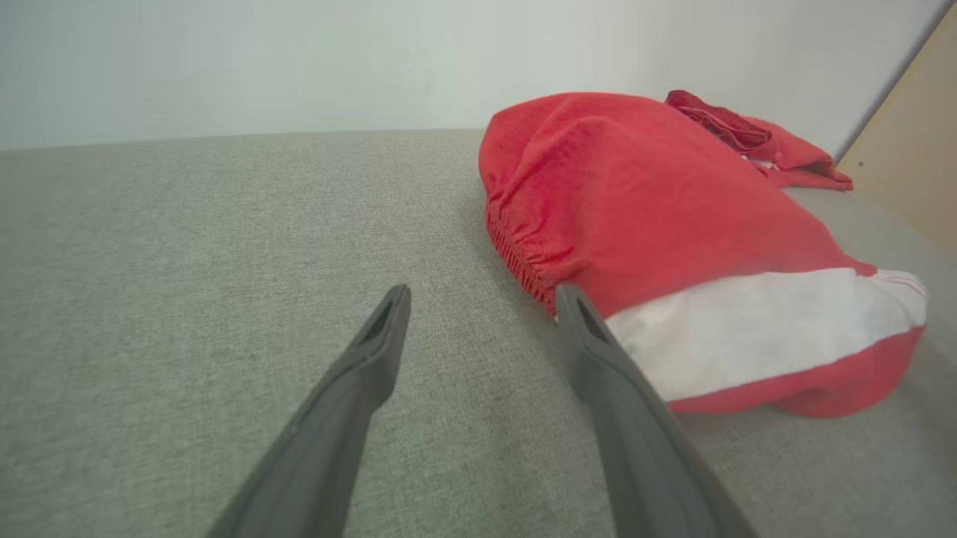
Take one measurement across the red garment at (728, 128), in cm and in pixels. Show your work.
True span: about 22.2 cm
Opposite edges: (668, 95), (839, 189)
Span in the image = sqrt((839 - 668)^2 + (189 - 95)^2) = 195 px
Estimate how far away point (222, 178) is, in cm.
22.4
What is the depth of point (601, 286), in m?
0.138
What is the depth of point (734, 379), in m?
0.128
